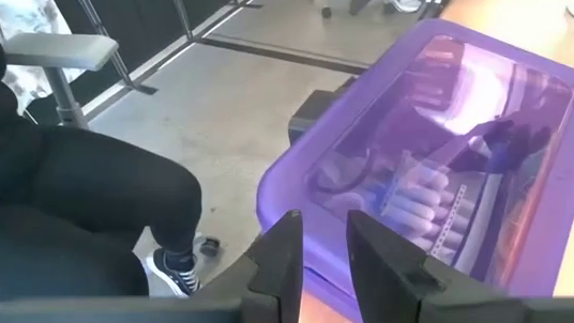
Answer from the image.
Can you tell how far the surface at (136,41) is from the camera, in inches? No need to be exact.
82
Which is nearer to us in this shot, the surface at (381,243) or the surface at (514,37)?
surface at (381,243)
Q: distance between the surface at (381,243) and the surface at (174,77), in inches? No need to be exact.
85
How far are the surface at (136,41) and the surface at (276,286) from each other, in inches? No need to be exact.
92
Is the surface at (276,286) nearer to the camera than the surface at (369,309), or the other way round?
surface at (276,286)
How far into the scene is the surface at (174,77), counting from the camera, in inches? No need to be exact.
81
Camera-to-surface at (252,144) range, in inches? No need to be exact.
62
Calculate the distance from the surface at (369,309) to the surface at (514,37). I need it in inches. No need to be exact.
16
